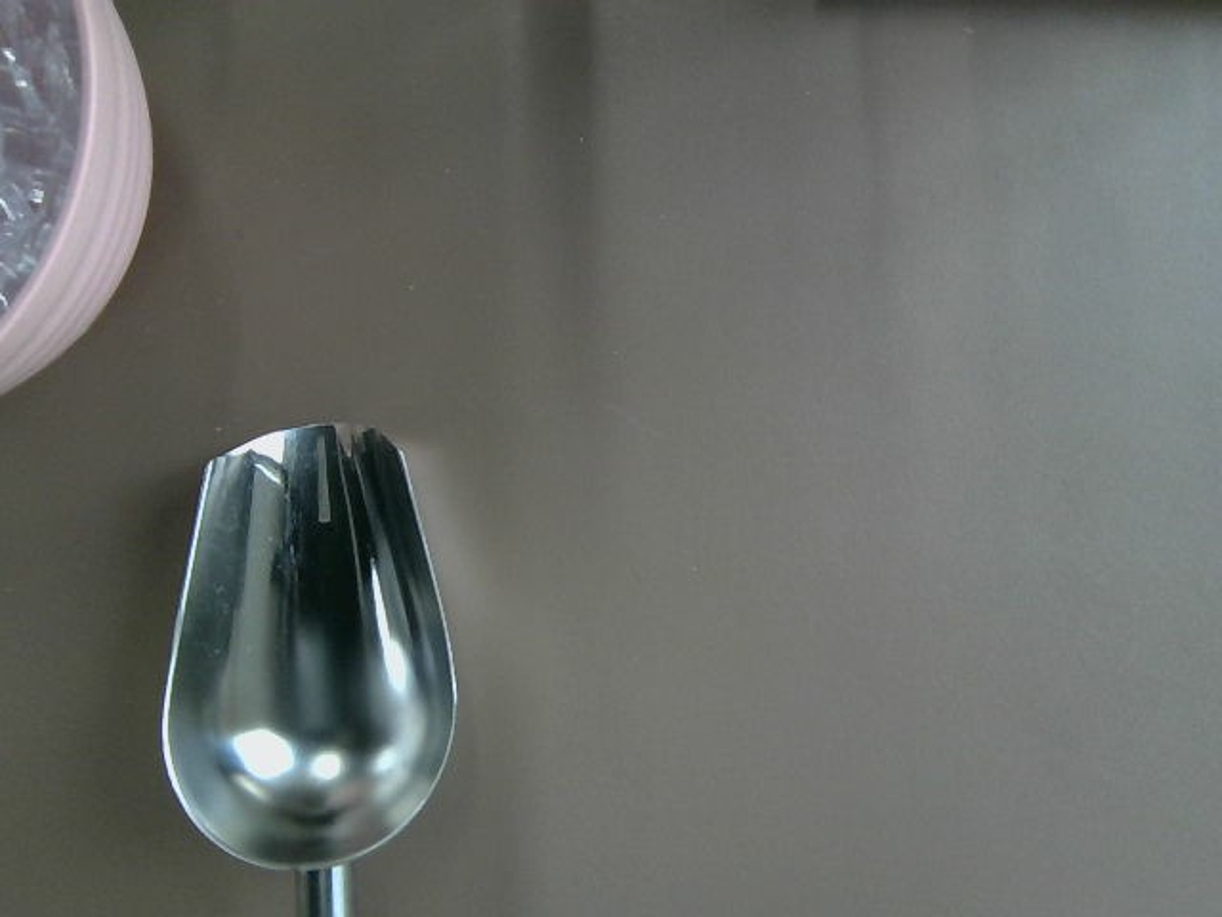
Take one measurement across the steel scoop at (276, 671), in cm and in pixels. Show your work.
Physical span ≈ 9.5 cm
Edge pixels: (168, 671), (453, 671)
Apparent span = 453 − 168 = 285 px
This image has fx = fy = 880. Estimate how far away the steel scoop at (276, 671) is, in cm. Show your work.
Depth = focal length × physical span ÷ apparent span = 880 × 9.5 ÷ 285 = 29.3 cm
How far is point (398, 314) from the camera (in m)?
0.325
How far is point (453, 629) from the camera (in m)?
0.326
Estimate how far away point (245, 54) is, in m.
0.324
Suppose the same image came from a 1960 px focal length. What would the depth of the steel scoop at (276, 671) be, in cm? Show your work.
Depth = focal length × physical span ÷ apparent span = 1960 × 9.5 ÷ 285 = 65.3 cm
